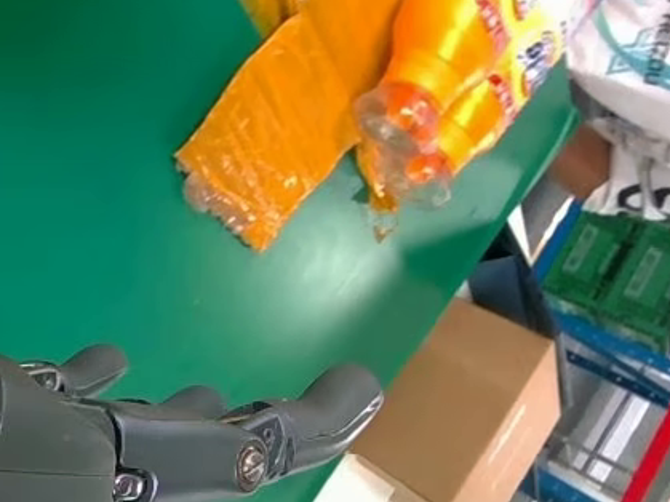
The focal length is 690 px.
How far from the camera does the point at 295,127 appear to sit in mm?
458

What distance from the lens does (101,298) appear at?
0.394m

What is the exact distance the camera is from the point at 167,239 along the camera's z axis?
418mm

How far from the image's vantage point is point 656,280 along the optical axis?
8.014ft

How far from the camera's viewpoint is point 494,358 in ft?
2.468

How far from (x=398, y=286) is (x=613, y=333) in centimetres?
203.9

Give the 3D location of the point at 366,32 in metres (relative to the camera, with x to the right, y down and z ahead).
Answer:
(0.020, -0.150, 0.481)

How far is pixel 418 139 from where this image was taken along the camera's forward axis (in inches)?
19.09

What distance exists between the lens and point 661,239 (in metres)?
2.499

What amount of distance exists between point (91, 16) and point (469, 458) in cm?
56.2

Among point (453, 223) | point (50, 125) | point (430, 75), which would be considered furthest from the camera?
point (453, 223)

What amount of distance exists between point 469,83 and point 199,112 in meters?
0.201

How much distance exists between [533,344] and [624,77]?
0.284m

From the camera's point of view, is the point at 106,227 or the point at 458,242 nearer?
the point at 106,227

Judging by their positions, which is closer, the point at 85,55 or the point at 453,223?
the point at 85,55

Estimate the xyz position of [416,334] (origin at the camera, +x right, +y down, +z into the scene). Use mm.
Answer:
(80, 87, 745)

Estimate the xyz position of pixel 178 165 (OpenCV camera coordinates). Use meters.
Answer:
(-0.094, -0.051, 0.401)

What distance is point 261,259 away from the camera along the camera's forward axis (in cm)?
50.1

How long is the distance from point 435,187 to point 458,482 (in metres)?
0.322

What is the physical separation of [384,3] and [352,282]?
23.5 cm

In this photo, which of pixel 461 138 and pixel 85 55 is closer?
pixel 85 55

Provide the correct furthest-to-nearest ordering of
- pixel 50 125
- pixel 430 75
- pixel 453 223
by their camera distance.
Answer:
pixel 453 223 > pixel 430 75 > pixel 50 125

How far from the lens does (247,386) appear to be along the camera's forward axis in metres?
0.545
